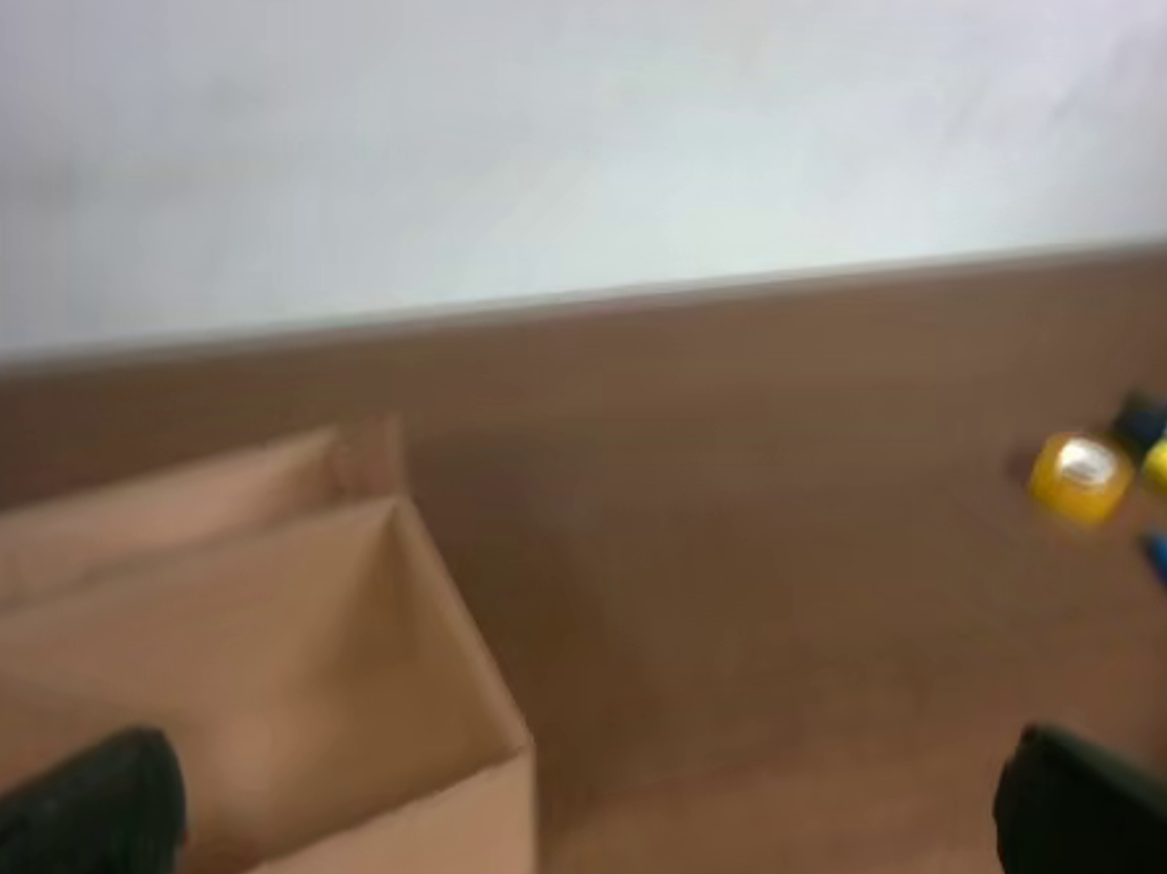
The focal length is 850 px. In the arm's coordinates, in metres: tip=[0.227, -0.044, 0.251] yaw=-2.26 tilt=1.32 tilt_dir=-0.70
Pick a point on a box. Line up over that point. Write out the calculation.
Box: pixel (283, 645)
Where the gripper would land: below the image
Offset right in the image ≈ -0.136 m
Offset up in the image ≈ 0.185 m
Image right, in the arm's axes = (cos(yaw), sin(yaw)) = (cos(-2.26), sin(-2.26)) = (-0.636, -0.772)
Image up, in the arm's axes = (-sin(yaw), cos(yaw)) = (0.772, -0.636)
Move = offset right · image right + offset up · image up = -0.136 · (-0.636, -0.772) + 0.185 · (0.772, -0.636) = (0.229, -0.013) m
Goal = tip + move = (0.227, -0.044) + (0.229, -0.013) = (0.456, -0.057) m
Length of the move = √(0.229² + (-0.013)²) = 0.229 m
Lined up before moving (within 0.02 m)? 0.229 ≥ 0.02, so no
